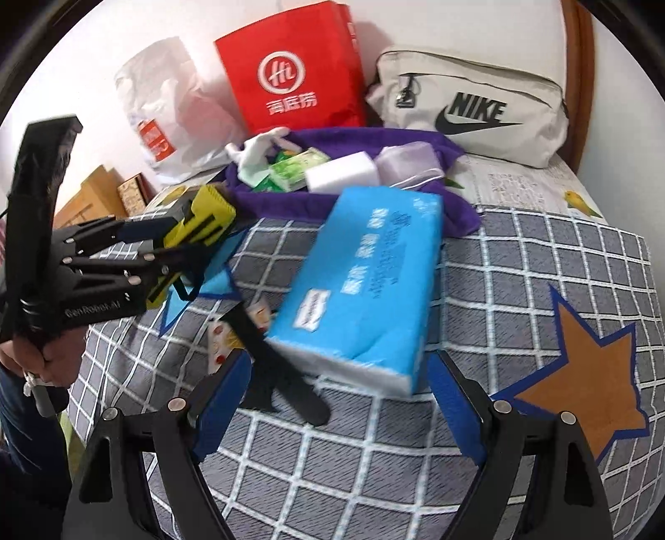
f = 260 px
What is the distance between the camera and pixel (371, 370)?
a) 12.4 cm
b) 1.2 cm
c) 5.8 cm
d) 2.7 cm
a
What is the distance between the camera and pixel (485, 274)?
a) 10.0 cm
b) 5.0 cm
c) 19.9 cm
c
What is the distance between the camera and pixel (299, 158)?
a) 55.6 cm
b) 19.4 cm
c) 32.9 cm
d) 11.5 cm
c
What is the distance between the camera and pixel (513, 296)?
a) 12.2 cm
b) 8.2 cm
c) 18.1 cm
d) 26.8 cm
c
